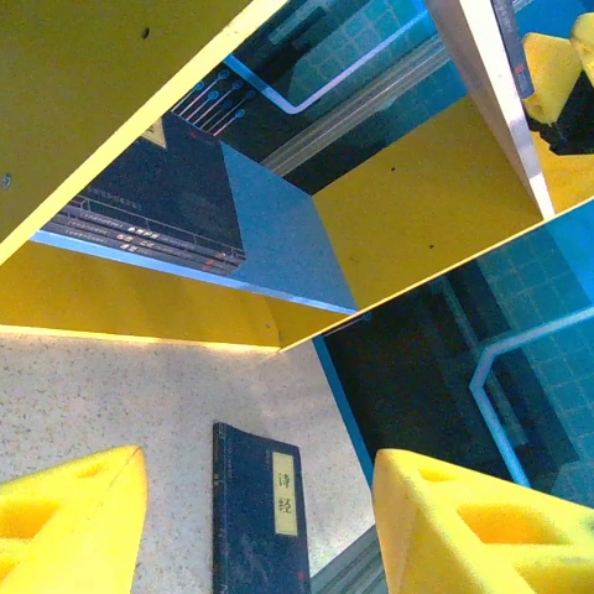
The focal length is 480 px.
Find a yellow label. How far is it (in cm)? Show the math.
Location: (281, 460)
Endpoints: (282, 453), (286, 534)
Size in pixels = √((286 − 282)² + (534 − 453)²) = 81 px
True size ≈ 9.5 cm
Distance = focal length × true size / size in pixels = 480 × 9.5 / 81 = 56.3 cm
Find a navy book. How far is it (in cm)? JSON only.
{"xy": [259, 500], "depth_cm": 53.6}
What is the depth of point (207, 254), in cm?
39.2
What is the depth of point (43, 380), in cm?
41.1
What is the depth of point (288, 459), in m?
0.61
